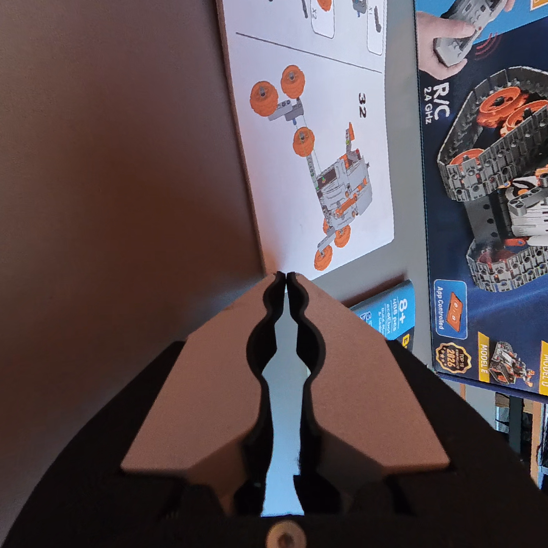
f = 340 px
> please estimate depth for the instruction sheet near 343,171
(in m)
0.191m
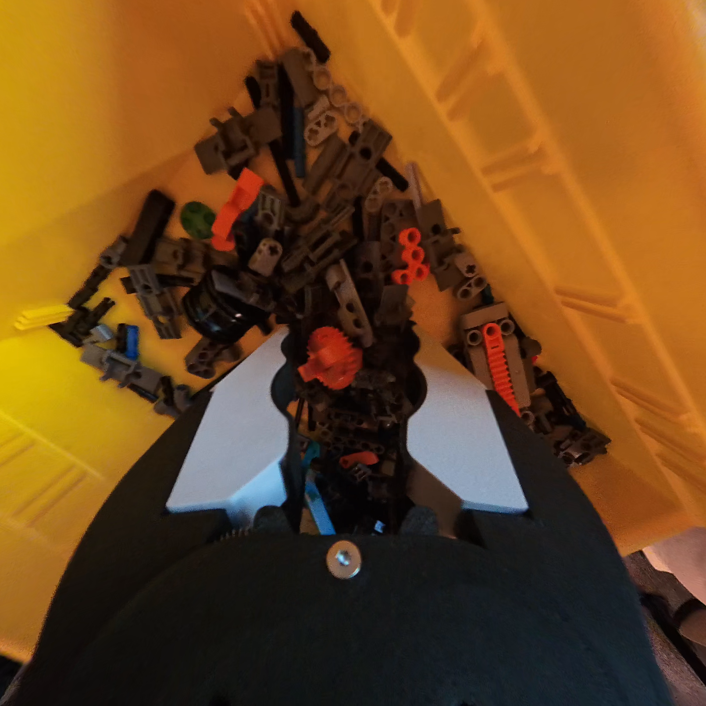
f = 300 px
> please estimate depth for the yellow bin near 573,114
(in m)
0.056m
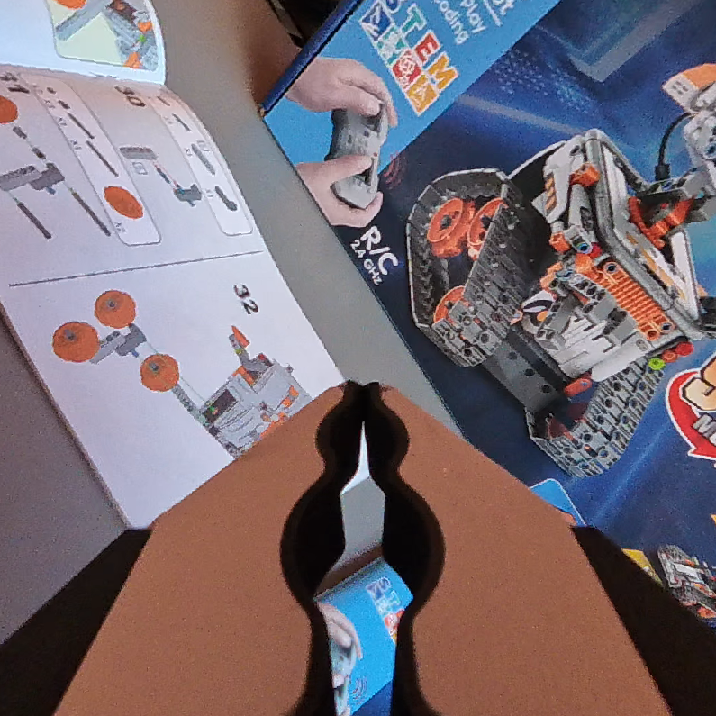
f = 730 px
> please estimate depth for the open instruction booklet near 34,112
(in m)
0.255m
